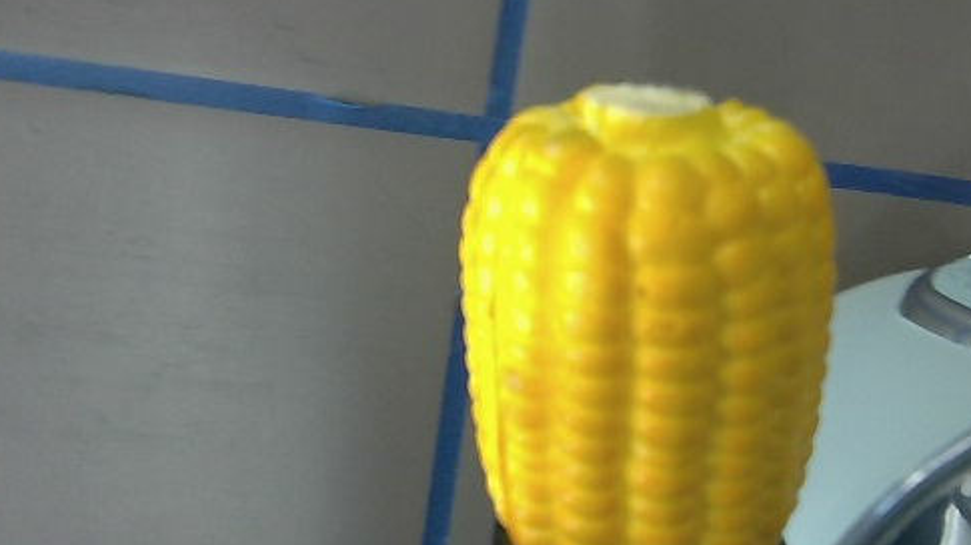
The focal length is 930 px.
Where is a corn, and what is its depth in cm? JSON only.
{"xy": [651, 237], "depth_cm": 10.4}
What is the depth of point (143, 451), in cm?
34.0
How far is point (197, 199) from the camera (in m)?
0.328
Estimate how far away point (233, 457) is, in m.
0.344
